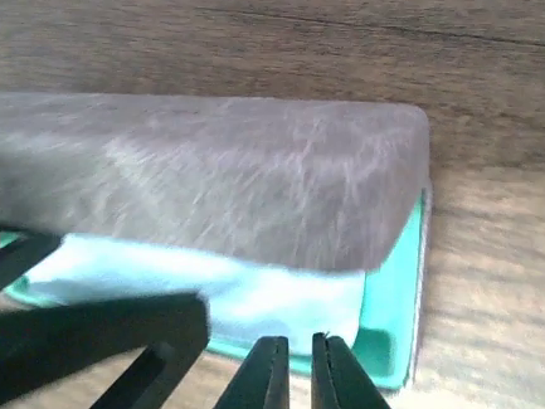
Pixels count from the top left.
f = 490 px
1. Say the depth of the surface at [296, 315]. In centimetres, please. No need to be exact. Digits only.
15
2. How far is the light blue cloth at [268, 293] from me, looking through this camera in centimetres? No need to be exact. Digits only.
16
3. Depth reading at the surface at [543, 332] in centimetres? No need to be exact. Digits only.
13
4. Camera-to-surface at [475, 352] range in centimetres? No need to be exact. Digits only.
14
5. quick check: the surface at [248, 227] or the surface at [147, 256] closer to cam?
surface at [248, 227]
